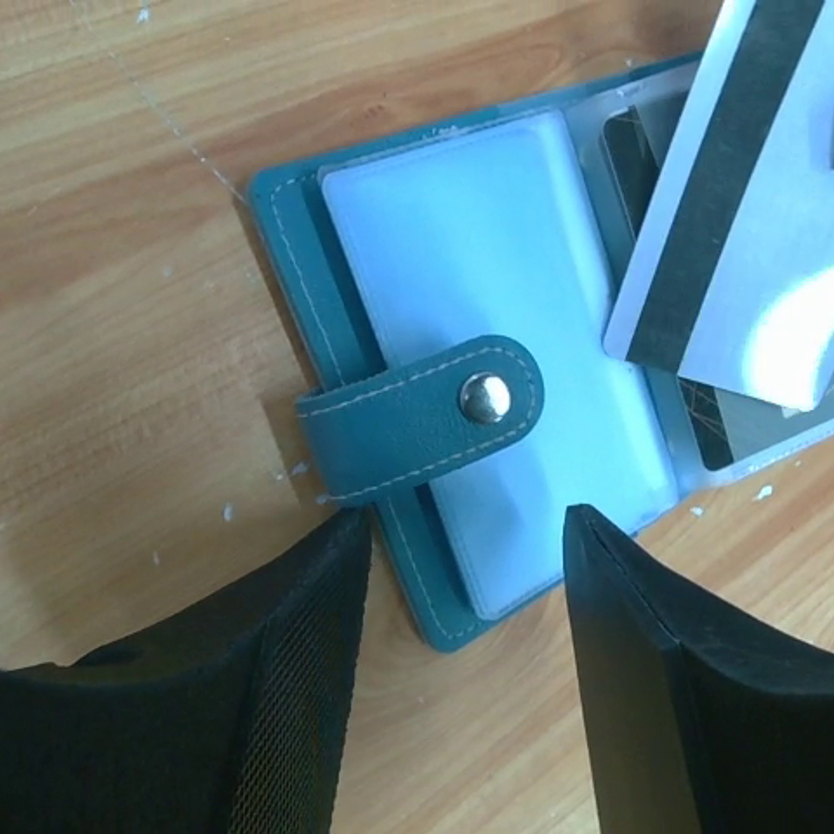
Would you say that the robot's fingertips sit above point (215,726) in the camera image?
Yes.
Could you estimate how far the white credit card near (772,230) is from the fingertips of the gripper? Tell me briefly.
About 9.1 cm from the white credit card near (772,230).
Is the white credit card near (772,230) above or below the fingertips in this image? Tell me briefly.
In the image, the white credit card near (772,230) is above the fingertips.
